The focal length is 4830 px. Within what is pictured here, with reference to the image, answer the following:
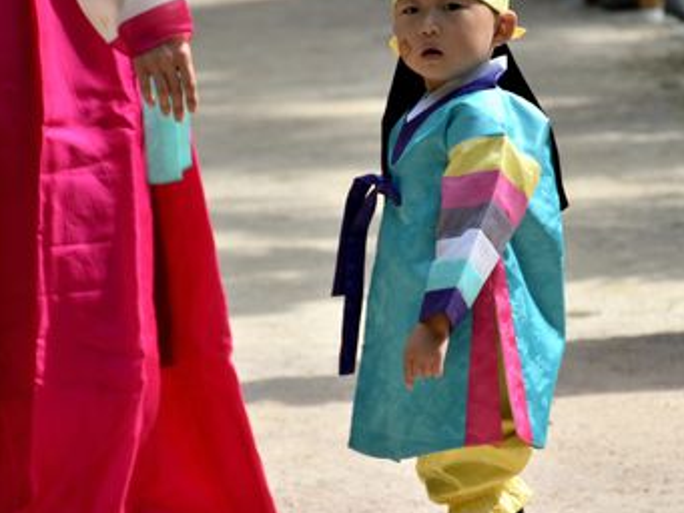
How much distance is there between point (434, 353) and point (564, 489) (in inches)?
107

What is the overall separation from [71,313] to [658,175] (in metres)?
9.66

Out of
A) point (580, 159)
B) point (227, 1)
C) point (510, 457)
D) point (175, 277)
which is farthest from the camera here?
point (227, 1)

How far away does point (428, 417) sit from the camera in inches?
274

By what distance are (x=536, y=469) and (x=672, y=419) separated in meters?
0.81

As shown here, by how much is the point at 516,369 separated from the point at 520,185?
0.27 meters

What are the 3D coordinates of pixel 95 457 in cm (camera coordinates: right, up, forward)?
(-41, -33, 797)

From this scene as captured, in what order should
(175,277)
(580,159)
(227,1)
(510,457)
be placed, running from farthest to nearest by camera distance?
(227,1)
(580,159)
(175,277)
(510,457)

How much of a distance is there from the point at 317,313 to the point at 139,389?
5.53 metres

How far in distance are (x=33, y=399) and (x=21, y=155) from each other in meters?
0.41

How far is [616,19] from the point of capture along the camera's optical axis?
2514 centimetres

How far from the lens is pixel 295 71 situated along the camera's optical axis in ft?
74.0

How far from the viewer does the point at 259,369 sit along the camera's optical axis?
39.7ft

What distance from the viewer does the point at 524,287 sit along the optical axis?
23.3 ft

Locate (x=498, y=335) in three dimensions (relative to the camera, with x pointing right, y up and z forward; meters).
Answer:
(0.23, -0.11, 6.97)

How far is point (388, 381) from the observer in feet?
23.2

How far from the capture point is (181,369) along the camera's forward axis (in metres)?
8.36

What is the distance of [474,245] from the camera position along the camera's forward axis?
6774mm

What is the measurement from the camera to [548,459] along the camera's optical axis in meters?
9.91

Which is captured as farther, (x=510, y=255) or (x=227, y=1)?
(x=227, y=1)

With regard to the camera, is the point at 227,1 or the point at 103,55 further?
the point at 227,1

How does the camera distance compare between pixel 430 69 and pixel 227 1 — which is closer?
pixel 430 69

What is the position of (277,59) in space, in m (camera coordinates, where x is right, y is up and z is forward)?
(-0.31, 0.95, 23.31)
